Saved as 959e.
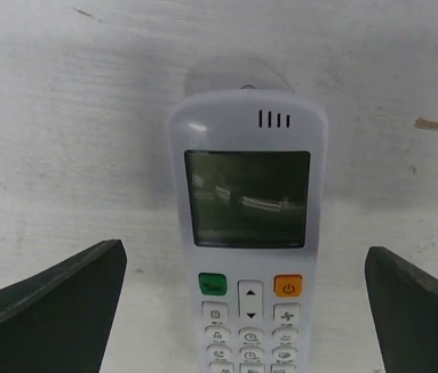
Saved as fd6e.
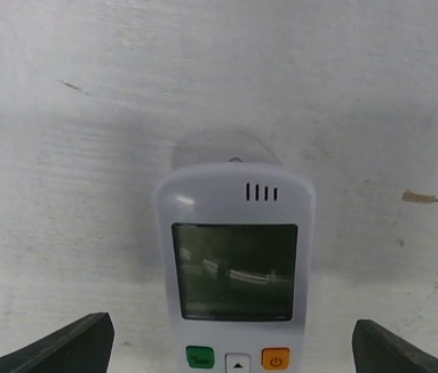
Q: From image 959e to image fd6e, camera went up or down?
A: up
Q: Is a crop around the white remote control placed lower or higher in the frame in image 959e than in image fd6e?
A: higher
